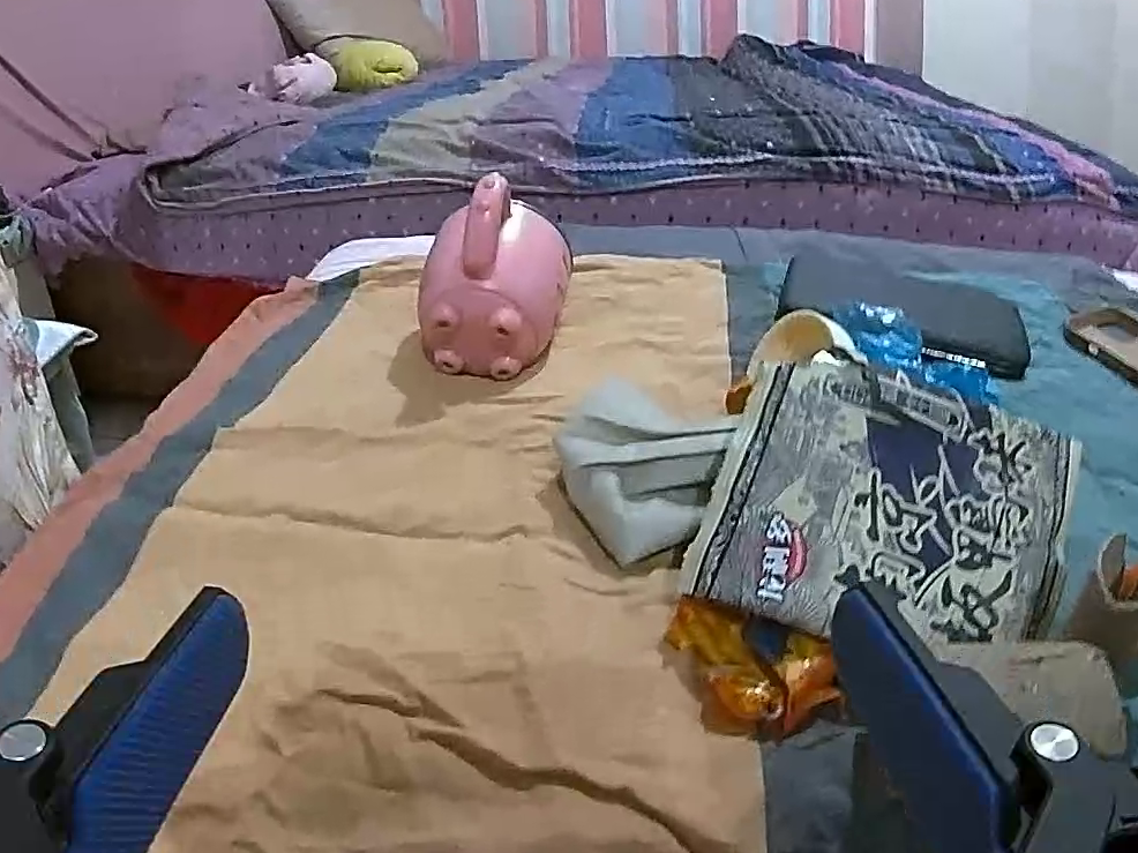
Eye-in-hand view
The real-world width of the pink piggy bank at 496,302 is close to 7cm.
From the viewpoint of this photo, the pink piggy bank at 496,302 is 33cm away.
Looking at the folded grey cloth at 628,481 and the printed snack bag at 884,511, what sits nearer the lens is the printed snack bag.
